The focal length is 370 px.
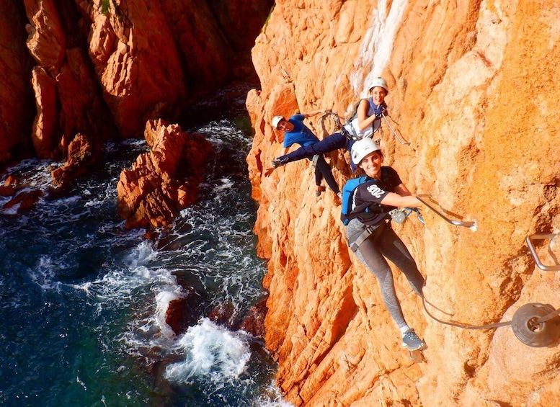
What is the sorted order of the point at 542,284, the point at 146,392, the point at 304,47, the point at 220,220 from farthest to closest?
the point at 220,220
the point at 146,392
the point at 304,47
the point at 542,284

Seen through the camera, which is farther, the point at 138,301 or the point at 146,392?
the point at 138,301

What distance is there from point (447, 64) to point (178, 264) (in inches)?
758

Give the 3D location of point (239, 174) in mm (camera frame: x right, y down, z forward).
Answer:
(-3047, -2177, 28141)

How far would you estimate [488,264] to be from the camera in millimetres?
5031

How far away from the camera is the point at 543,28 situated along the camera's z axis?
4074 mm

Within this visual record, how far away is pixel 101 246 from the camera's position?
2392cm

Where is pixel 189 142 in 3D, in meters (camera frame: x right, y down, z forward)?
(-6.97, -4.64, 28.59)

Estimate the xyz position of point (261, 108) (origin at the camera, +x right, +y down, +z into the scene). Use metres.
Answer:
(-0.99, -5.01, 19.62)

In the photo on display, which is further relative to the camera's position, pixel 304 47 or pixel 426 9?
pixel 304 47

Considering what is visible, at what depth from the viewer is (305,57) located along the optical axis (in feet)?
43.7

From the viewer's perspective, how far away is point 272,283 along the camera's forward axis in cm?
1858

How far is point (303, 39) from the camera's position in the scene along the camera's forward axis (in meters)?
13.4

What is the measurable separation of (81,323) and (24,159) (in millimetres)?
19738

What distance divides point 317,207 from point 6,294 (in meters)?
19.7

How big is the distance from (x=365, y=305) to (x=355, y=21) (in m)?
7.52

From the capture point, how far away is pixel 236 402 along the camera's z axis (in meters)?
15.6

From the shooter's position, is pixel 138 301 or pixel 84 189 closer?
pixel 138 301

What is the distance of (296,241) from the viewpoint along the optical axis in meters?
13.1

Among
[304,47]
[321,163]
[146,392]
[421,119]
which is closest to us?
[421,119]

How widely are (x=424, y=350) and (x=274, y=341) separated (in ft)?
35.8

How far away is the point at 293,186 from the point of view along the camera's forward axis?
14.5 meters

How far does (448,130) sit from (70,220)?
88.9ft
